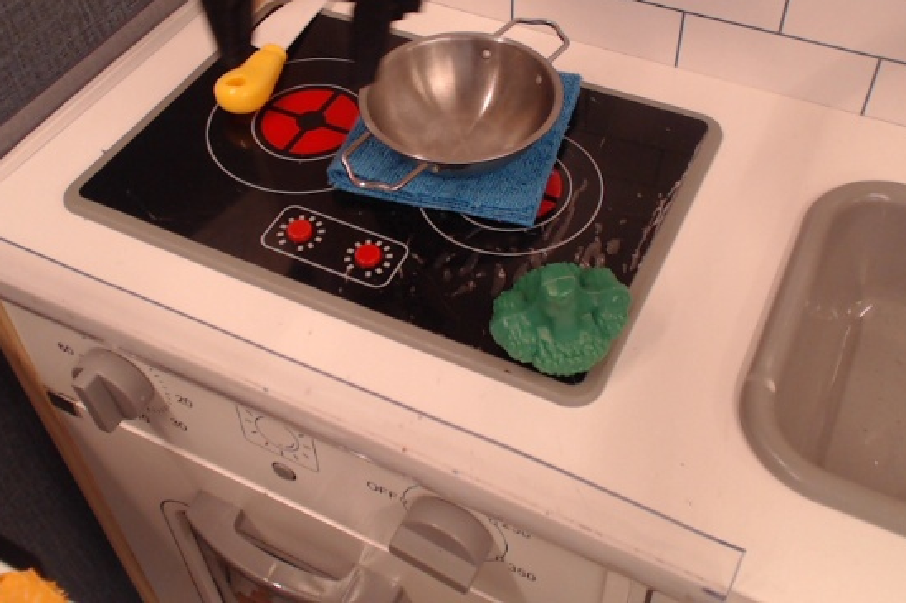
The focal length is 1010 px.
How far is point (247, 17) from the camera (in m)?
0.435
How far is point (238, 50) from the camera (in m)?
0.430
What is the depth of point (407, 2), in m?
0.410
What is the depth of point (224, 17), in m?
0.414
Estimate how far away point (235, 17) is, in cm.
41.7
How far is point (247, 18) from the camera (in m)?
0.435
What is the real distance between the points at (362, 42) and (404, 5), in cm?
2.3
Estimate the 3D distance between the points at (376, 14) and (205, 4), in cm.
7.1
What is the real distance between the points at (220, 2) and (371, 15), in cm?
6.2
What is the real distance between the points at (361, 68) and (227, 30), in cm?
5.7
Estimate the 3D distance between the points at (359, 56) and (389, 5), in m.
0.031
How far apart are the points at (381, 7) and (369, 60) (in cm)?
2.9
